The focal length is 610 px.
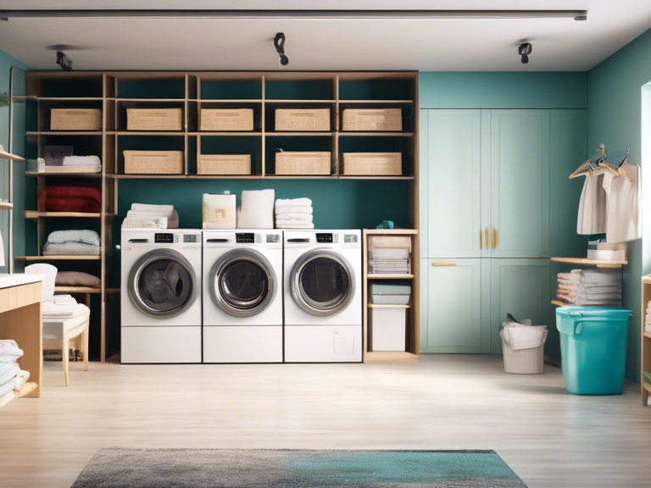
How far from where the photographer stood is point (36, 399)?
365 centimetres

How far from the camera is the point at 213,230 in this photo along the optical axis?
483cm

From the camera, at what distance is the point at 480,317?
5187 millimetres

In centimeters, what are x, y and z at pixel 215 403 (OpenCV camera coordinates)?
(-64, 94, 357)

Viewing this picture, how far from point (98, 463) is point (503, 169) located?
391 centimetres

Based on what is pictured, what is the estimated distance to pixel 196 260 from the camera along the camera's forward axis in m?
4.77

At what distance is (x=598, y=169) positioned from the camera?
434cm

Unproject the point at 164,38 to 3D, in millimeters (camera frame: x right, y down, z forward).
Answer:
(-1141, -1459, 4319)

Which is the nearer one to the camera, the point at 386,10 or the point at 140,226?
the point at 386,10

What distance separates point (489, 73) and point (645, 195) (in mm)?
1715

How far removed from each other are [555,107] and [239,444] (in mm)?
3923

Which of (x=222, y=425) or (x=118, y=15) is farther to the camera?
(x=118, y=15)

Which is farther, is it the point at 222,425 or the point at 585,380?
the point at 585,380

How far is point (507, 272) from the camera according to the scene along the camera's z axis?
16.9 feet

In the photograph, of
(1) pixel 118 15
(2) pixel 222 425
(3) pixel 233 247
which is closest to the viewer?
(2) pixel 222 425

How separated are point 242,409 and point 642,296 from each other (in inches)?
97.5

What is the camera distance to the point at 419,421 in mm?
3236

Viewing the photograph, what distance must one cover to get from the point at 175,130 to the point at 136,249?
3.47ft

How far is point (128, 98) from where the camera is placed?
5044mm

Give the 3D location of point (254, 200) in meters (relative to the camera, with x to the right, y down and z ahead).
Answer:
(-0.58, -0.36, 4.96)

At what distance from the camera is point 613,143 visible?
463cm

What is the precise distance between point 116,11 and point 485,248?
11.0 feet

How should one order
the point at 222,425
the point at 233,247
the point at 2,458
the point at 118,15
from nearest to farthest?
the point at 2,458
the point at 222,425
the point at 118,15
the point at 233,247
